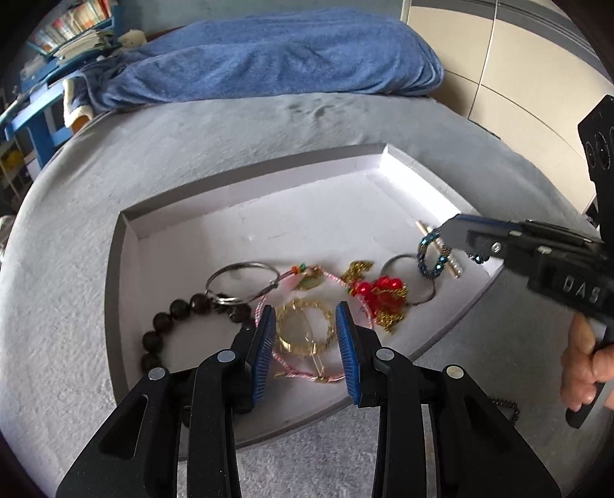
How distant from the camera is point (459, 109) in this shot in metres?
1.036

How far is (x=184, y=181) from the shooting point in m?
0.238

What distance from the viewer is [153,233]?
0.180 metres

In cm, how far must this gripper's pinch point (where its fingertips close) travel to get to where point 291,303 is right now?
2.1

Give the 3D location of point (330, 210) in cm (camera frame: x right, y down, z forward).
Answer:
(2.1, -3.9, 21.1)

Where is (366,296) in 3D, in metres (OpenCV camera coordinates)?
(0.036, 0.026, 0.141)

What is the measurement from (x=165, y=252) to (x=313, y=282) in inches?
4.85

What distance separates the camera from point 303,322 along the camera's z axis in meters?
0.143

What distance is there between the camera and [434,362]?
0.417 ft

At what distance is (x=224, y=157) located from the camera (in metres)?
0.274

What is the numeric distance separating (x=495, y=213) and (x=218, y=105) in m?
0.603

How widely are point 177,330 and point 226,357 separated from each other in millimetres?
79

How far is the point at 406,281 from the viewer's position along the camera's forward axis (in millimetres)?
166

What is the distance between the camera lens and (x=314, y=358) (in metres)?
0.128

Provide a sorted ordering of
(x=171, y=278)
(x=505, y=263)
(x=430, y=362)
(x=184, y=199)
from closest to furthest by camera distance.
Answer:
(x=505, y=263), (x=430, y=362), (x=171, y=278), (x=184, y=199)

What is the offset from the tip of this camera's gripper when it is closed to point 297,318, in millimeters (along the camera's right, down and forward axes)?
(-5, 6, 14)

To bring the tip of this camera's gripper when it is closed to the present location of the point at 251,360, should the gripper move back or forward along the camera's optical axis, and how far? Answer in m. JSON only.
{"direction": "back", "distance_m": 0.054}

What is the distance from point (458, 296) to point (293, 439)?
6.17 inches

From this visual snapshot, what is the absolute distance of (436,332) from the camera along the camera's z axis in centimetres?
14.0

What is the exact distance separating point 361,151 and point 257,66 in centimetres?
57.6

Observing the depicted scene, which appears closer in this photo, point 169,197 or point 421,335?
point 421,335

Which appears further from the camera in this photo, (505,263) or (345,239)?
(345,239)

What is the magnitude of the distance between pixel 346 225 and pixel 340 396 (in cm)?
13.6

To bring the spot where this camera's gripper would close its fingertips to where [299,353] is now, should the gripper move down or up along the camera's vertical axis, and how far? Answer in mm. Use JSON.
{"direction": "down", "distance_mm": 23}

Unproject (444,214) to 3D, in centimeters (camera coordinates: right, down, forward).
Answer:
(14.0, -4.0, 21.0)

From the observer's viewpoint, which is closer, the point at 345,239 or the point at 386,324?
the point at 386,324

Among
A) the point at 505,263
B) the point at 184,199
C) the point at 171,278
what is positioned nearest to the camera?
the point at 505,263
